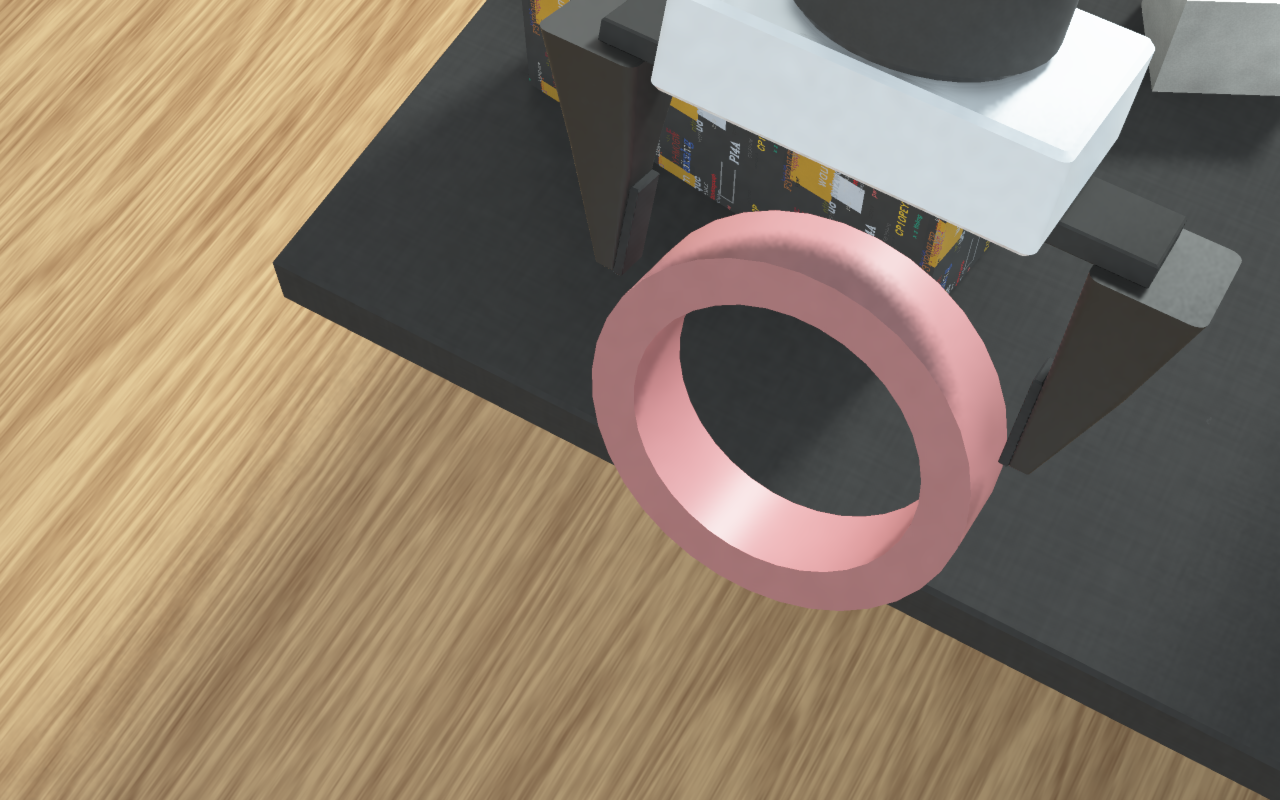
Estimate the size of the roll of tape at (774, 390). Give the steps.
Real size ≈ 9.7 cm
Opposite edges: (629, 290), (971, 525)
Apparent size = sqrt((971 - 629)^2 + (525 - 290)^2) = 415 px
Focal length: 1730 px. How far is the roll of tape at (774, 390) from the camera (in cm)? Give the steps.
Distance = focal length * real size / apparent size = 1730 * 9.7 / 415 = 40.4 cm
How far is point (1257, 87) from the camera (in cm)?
74.4
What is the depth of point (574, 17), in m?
0.383
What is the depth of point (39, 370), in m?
1.519
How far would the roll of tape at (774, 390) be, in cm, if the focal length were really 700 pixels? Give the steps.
Distance = focal length * real size / apparent size = 700 * 9.7 / 415 = 16.4 cm
